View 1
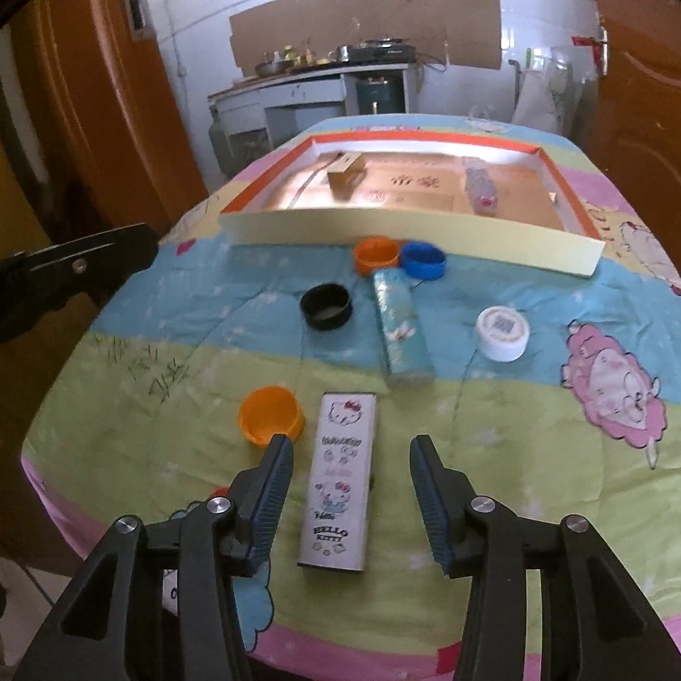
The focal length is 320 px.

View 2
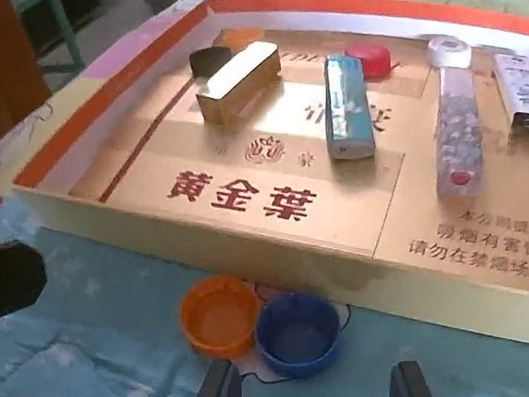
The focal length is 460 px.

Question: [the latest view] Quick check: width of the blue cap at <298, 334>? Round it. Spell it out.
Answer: Three centimetres

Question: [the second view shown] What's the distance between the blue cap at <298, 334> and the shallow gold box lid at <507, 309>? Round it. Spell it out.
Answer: Eight centimetres

